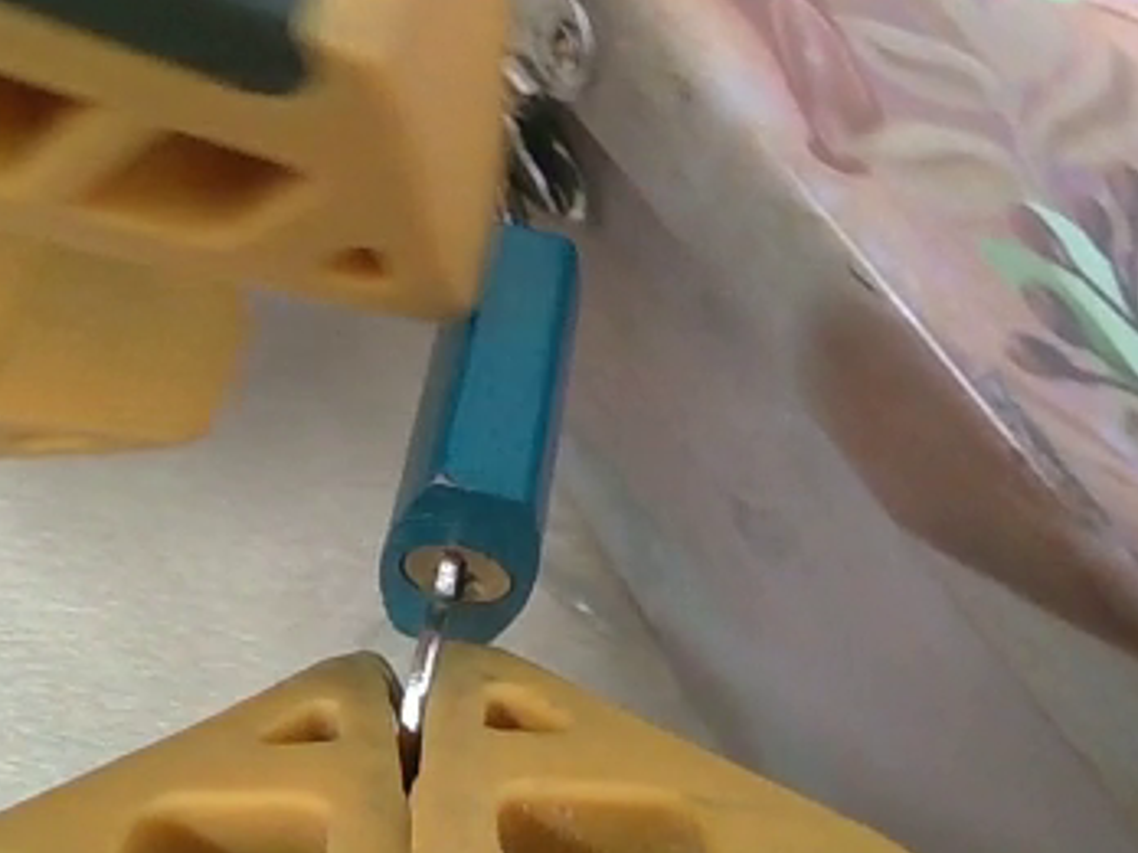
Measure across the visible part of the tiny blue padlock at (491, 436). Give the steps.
Actual size ~ 1.1 cm
Endpoints: (416, 418), (552, 451)
Apparent size = sqrt((552 - 416)**2 + (451 - 418)**2) = 140 px
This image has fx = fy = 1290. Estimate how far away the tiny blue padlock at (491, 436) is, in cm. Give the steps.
Distance from the camera = focal length * actual size / apparent size = 1290 * 1.1 / 140 = 10.1 cm
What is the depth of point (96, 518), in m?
0.162
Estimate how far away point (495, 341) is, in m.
0.107
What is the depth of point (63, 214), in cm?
6.5
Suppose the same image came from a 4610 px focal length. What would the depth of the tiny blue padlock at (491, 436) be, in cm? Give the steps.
Distance from the camera = focal length * actual size / apparent size = 4610 * 1.1 / 140 = 36.2 cm
